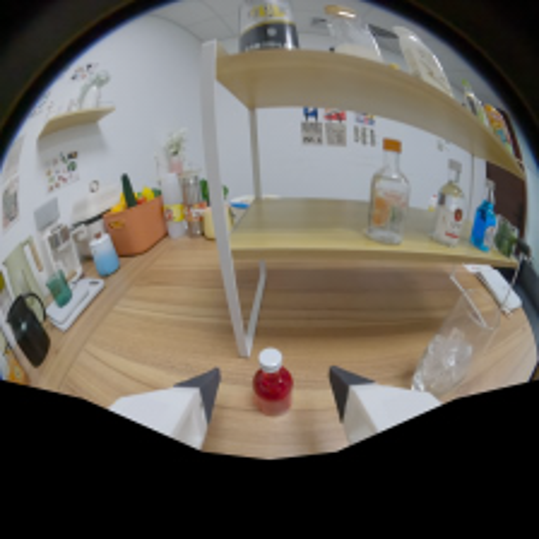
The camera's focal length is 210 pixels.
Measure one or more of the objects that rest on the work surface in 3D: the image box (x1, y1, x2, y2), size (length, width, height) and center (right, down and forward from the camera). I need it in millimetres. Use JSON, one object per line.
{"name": "small red bottle", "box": [253, 349, 294, 416], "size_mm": [33, 25, 99], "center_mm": [3, 113, 169]}

